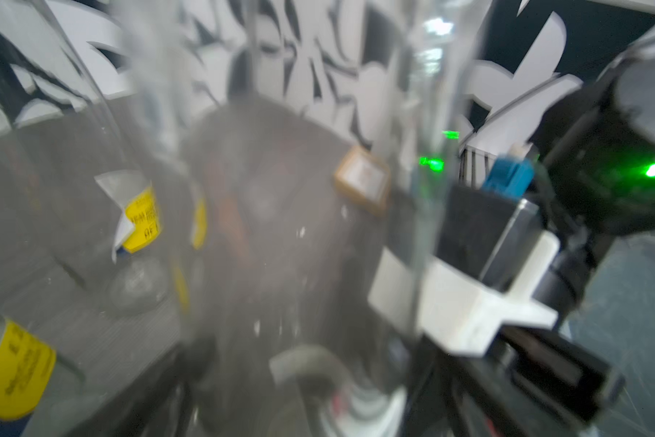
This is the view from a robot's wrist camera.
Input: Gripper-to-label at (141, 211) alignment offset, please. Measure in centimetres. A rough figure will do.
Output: left by 13 cm, up by 1 cm
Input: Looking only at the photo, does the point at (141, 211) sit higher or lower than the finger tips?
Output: higher
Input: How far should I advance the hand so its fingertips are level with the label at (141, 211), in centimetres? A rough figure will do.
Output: approximately 10 cm
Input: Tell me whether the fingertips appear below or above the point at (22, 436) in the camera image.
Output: above
